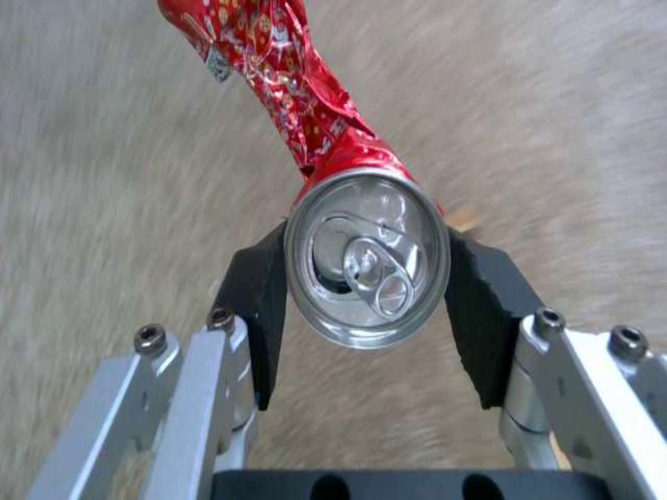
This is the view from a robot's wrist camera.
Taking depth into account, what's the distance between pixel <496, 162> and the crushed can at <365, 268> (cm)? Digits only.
14.6
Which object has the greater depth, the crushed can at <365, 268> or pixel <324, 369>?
pixel <324, 369>
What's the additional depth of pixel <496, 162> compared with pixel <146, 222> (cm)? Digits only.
3.4
